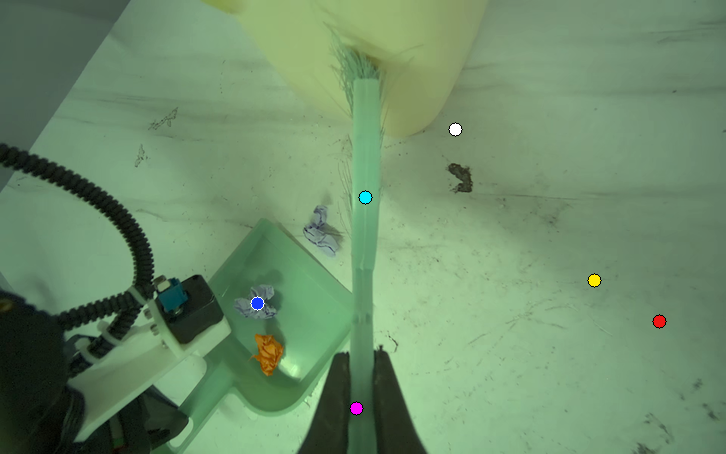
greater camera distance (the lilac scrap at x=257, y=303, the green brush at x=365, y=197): the lilac scrap
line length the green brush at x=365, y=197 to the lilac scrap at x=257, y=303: 22.5 centimetres
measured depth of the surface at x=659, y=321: 21.1 centimetres
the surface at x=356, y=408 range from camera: 7.5 centimetres
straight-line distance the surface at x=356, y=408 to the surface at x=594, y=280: 25.5 centimetres
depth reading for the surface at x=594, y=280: 22.3 centimetres
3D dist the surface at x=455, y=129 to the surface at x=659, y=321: 22.9 centimetres
